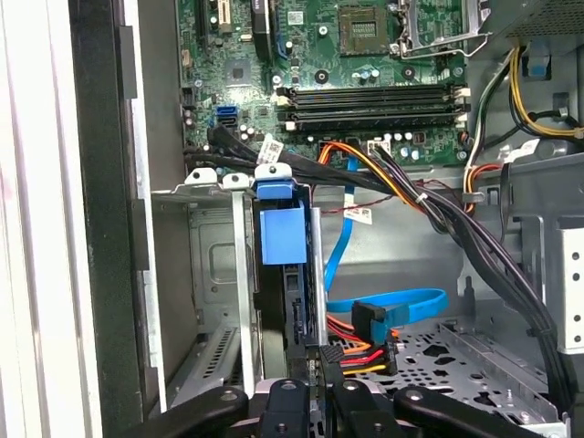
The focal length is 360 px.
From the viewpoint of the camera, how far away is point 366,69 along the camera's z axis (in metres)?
0.31

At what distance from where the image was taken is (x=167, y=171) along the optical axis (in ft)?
0.80

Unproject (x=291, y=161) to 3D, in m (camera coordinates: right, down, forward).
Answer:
(0.001, -0.041, 0.244)

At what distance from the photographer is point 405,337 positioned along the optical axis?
32.1 centimetres

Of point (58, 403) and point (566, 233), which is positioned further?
point (58, 403)

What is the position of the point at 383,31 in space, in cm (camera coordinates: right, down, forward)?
(8.1, -16.5, 30.9)

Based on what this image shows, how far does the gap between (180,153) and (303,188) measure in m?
0.14

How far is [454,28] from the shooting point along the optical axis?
1.012 ft

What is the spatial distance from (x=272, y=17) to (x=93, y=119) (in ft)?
0.51

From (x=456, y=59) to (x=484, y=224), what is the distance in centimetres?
14.6

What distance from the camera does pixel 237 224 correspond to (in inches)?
6.89

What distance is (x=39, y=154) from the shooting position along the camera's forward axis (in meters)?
0.33

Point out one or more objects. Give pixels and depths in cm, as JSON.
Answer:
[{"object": "disk", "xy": [278, 235], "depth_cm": 17.3}, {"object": "drive cage", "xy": [214, 265], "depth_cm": 32.5}]

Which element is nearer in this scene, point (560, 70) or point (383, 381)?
point (383, 381)

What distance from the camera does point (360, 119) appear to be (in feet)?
0.97

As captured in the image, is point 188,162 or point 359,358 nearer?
point 359,358

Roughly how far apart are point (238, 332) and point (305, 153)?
0.16 metres

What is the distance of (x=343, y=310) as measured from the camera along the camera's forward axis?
22.7 centimetres
